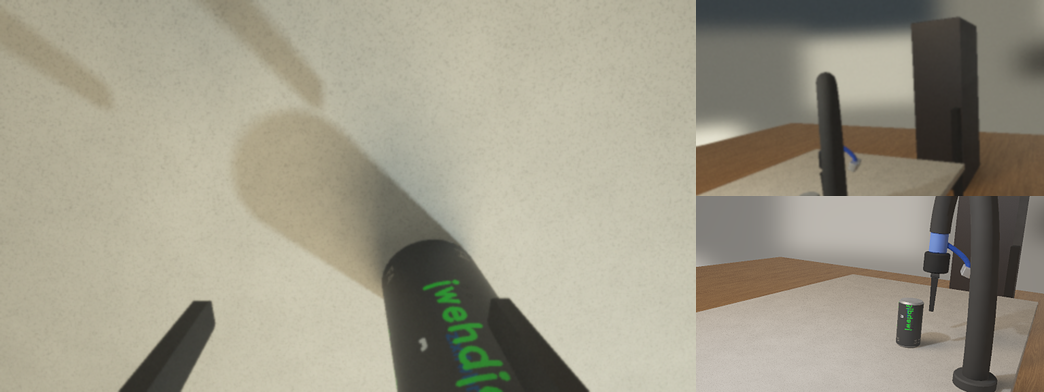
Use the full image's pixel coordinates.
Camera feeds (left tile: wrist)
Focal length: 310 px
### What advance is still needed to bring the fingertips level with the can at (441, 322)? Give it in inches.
0.8 inches

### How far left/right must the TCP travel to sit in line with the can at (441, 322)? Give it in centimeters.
Right 4.0 centimeters

